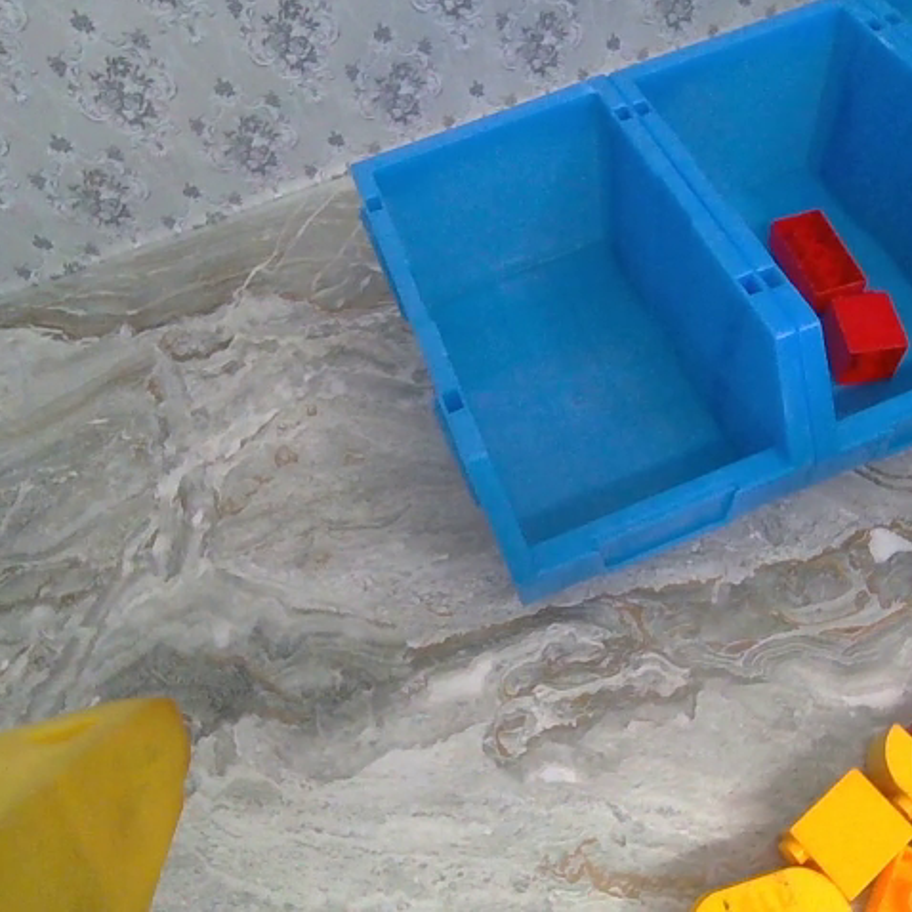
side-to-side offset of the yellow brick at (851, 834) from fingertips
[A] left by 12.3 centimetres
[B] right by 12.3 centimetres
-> [B]
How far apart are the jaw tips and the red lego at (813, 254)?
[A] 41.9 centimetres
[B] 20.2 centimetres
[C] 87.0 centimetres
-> [A]
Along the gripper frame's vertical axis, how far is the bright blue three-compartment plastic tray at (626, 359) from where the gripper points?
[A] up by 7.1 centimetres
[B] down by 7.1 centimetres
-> [B]
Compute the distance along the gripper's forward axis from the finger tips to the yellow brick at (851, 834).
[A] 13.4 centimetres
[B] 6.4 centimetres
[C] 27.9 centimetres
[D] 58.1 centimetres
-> [A]
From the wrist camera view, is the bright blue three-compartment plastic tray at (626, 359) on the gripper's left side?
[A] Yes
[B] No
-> [B]
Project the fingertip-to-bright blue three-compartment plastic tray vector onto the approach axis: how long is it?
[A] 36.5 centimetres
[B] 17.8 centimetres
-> [A]
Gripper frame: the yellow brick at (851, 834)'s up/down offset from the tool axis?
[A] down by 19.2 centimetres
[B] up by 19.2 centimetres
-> [A]
